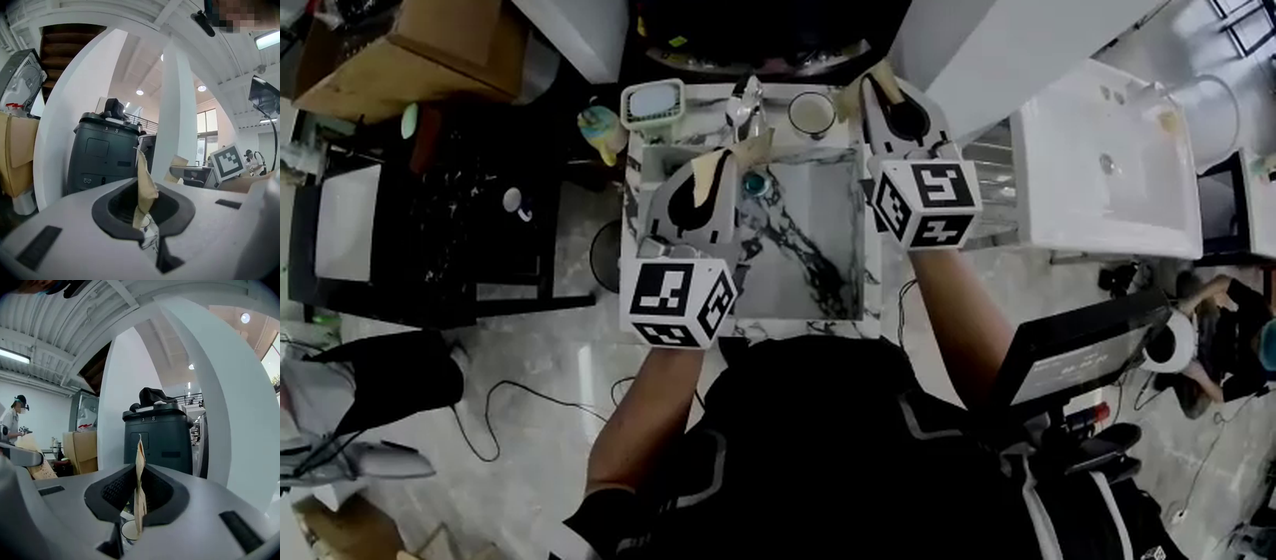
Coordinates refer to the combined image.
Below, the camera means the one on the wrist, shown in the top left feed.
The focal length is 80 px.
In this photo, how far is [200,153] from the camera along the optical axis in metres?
4.951

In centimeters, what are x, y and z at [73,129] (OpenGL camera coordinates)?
(-66.6, 10.6, -69.4)

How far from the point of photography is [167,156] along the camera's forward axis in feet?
1.638

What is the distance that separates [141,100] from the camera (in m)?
6.023

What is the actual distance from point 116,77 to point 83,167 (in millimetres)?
5837

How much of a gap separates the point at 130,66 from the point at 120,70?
1.940 ft

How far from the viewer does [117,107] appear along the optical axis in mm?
657

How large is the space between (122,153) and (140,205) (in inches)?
22.15

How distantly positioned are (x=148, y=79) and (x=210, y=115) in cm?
484.3

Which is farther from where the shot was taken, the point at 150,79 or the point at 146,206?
the point at 150,79

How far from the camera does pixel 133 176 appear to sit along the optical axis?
693 millimetres

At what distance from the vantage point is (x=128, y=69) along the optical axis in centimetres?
398.9

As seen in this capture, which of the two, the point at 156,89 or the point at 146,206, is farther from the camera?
the point at 156,89

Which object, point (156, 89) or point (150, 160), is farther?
point (156, 89)

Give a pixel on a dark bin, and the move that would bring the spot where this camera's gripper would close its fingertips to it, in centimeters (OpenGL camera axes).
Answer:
(103,156), offset (-26.9, -6.3, -44.6)

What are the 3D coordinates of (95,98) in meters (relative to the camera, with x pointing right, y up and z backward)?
(-0.821, 0.769, -1.336)

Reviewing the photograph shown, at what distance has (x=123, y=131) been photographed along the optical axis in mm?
635

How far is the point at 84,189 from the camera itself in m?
0.476
